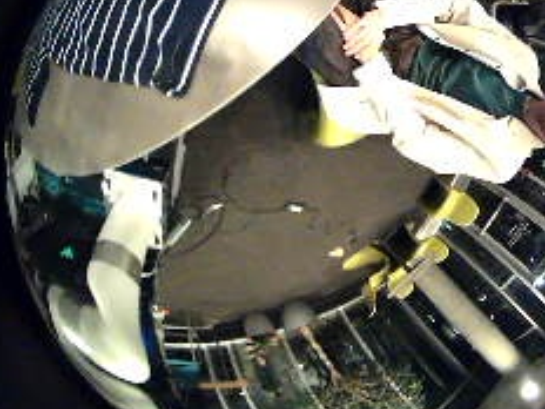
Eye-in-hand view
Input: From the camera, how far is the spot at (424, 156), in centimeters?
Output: 36.0cm.
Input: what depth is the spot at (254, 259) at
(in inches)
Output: 69.4in.
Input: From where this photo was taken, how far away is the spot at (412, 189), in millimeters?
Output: 1769mm.
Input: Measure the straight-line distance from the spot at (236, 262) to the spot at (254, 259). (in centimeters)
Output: 17.8cm.
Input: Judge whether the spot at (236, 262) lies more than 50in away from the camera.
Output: Yes.
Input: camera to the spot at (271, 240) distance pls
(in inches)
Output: 64.3in.
